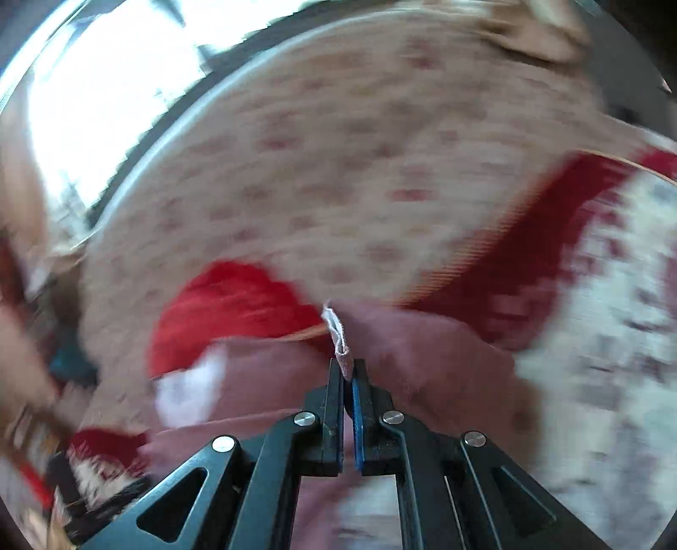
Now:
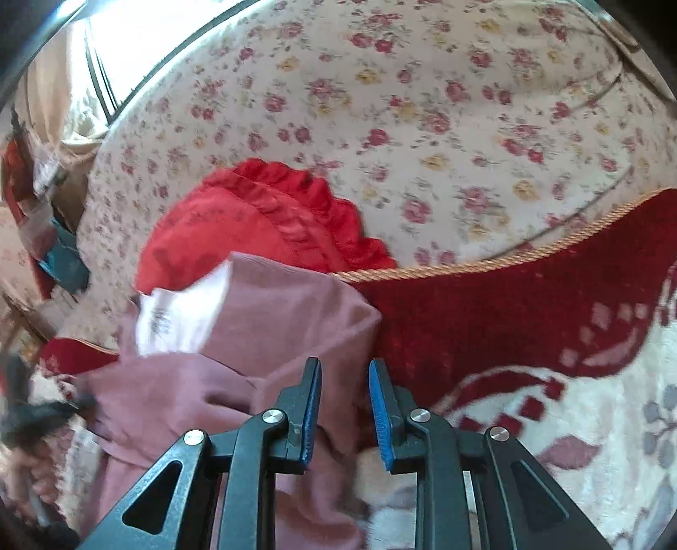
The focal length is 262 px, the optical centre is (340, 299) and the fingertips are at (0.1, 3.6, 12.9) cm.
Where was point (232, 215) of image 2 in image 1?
[218, 304]
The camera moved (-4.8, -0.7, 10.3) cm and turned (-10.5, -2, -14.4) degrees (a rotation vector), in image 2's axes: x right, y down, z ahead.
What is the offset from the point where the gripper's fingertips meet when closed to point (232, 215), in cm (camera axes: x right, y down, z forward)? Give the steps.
In image 1: (218, 304)
Lens distortion: too large to triangulate
Estimated depth ~ 22.9 cm
Right of the camera ~ -10.4 cm
Down from the camera ~ -8.1 cm
From the fingertips = (right, down, depth) - fingertips = (-10.4, -8.1, 22.9) - (0.1, 3.6, 12.9) = (-10.5, -11.7, 10.0) cm
Between the fingers? no
